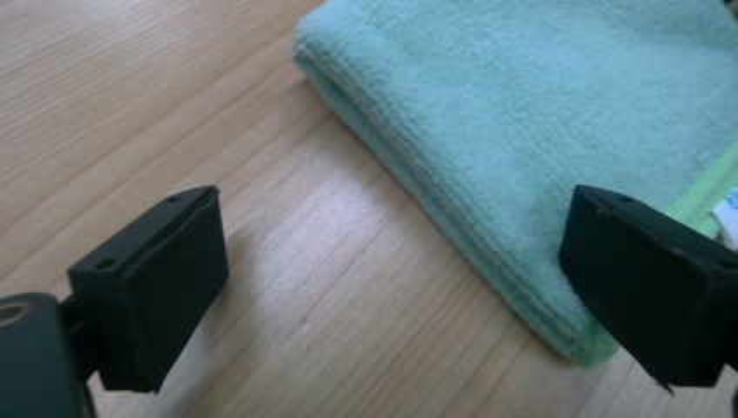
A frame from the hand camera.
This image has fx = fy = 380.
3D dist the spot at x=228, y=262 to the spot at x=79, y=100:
3 inches
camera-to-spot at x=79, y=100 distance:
5 inches
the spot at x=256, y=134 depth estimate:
5 inches
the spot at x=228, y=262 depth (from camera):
4 inches
